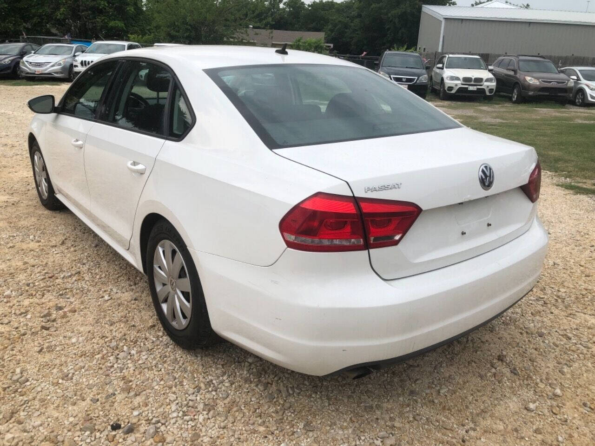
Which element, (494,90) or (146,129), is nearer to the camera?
(146,129)

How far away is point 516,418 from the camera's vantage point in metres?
2.53

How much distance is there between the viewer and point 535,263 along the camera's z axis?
275cm

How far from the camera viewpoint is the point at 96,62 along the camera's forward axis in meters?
4.02

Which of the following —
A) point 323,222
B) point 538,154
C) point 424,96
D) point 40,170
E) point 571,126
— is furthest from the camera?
point 424,96

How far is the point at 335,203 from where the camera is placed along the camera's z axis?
206 cm

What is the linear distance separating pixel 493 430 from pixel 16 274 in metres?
3.34

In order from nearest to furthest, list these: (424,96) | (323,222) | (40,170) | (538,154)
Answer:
(323,222)
(40,170)
(538,154)
(424,96)

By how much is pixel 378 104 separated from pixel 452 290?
4.10 ft

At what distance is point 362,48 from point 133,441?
210 feet

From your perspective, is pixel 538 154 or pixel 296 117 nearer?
pixel 296 117

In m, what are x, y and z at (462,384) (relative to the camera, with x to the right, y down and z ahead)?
(0.85, 0.84, 2.79)

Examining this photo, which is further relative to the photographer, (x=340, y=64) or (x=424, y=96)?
(x=424, y=96)

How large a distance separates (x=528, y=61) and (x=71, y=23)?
32539 millimetres

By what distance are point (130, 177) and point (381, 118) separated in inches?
57.1

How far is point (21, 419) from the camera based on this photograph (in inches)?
96.0

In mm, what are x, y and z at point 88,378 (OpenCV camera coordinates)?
(-1067, 794, 2752)

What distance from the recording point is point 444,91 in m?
20.1

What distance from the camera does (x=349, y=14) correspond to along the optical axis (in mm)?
71000

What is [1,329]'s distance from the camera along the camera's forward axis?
320 centimetres

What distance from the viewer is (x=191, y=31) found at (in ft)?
101

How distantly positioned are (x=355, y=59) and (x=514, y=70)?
1448 cm

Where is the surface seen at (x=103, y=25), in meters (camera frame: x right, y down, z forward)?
(-14.06, -14.33, 39.06)
